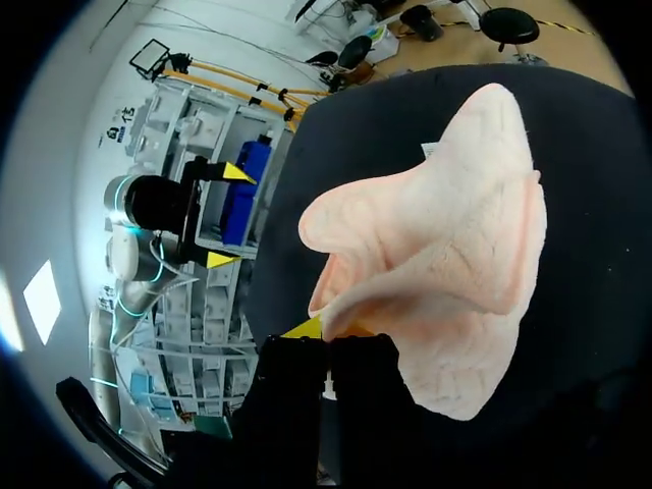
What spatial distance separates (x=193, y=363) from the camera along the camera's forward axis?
2020 millimetres

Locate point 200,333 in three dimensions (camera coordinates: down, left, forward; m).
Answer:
(1.057, 1.492, 1.956)

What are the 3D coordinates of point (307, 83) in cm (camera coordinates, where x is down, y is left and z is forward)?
(-173.4, 26.1, 188.4)

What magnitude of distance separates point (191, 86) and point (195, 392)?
3668 millimetres

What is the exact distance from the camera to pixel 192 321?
6.343ft

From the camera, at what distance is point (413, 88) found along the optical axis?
0.233 m

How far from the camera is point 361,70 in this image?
1.496 meters

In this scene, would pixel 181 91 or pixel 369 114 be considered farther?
pixel 181 91

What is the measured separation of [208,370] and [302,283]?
9.673 feet

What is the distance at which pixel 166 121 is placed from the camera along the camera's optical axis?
1.082m

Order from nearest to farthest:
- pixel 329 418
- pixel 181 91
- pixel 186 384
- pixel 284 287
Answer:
pixel 329 418
pixel 284 287
pixel 181 91
pixel 186 384

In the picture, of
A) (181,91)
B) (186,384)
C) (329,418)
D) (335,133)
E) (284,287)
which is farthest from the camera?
(186,384)

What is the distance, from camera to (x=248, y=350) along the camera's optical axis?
2236 millimetres

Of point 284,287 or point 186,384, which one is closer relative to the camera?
point 284,287

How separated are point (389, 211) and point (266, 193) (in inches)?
75.96

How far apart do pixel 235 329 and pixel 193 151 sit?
191.0 centimetres

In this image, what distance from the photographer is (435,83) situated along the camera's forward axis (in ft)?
0.661

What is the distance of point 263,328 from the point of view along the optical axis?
0.522 metres

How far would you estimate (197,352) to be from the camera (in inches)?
74.43

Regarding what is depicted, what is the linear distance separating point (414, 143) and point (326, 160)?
0.641 ft

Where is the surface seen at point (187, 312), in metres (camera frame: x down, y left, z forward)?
(0.705, 1.415, 1.699)

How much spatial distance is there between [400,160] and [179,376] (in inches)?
131.60

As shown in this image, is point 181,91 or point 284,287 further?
point 181,91
